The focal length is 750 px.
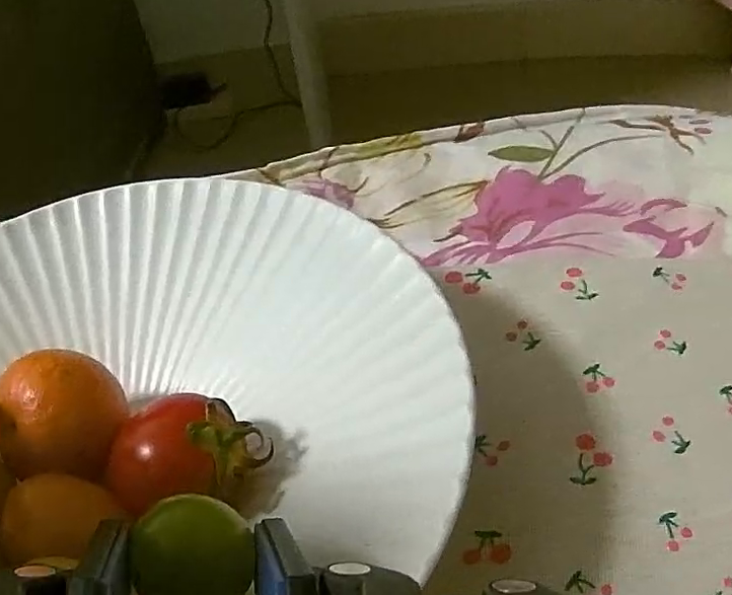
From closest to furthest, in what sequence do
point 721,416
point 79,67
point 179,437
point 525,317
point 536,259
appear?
point 179,437
point 721,416
point 525,317
point 536,259
point 79,67

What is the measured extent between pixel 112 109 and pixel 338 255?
0.736 meters

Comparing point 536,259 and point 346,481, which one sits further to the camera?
point 536,259

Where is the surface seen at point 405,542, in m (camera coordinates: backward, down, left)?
(-0.153, 0.051, -0.009)

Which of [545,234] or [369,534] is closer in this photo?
[369,534]

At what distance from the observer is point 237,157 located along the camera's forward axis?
3.343ft

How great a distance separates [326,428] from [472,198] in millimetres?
152

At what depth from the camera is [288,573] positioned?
0.109 metres

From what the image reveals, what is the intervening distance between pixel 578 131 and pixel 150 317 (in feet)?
0.695

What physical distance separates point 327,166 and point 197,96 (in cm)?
84.7

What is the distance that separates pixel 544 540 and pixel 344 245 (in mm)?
105

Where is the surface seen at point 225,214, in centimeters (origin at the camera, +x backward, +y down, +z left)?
(-25.3, -2.9, 4.7)

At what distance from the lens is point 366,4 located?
1116 mm

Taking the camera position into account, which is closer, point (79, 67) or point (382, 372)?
point (382, 372)

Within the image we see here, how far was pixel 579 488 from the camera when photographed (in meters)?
0.210

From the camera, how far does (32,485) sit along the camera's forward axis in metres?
0.175

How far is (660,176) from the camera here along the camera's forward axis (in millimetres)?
314

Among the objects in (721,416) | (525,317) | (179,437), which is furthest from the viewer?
(525,317)

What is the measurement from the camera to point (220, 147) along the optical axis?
1.048 metres

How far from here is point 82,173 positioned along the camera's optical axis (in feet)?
2.529

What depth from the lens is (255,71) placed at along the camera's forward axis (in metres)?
1.111

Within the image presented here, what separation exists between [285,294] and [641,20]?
1136 mm

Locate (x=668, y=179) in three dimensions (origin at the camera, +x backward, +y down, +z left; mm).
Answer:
(-312, -53, -136)
